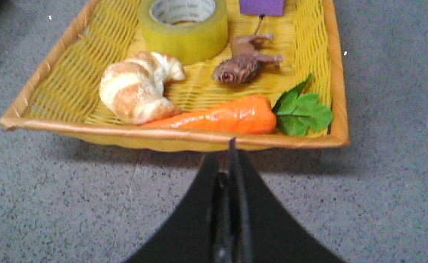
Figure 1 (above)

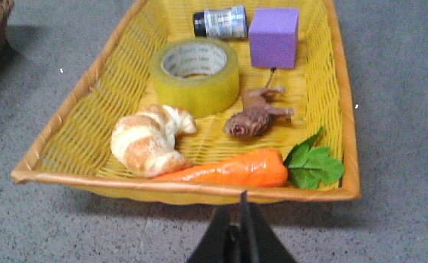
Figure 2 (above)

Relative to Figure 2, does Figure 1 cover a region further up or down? Down
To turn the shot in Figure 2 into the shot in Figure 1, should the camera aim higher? No
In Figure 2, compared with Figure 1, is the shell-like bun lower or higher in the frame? Lower
